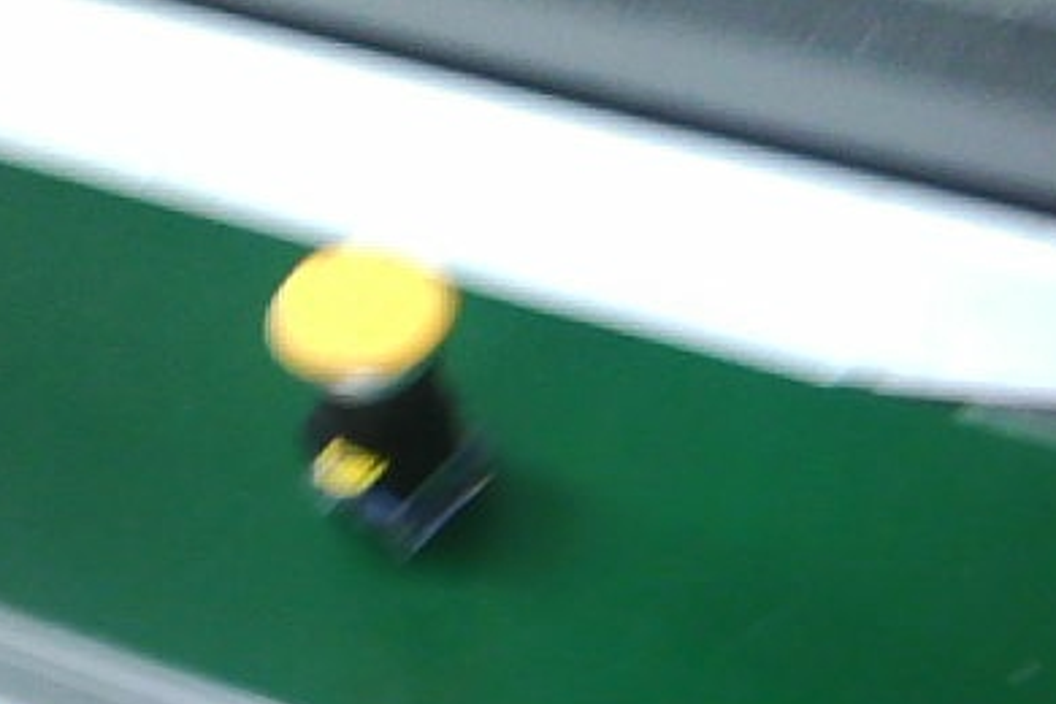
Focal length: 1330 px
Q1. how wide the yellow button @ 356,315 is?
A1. Approx. 0.038 m

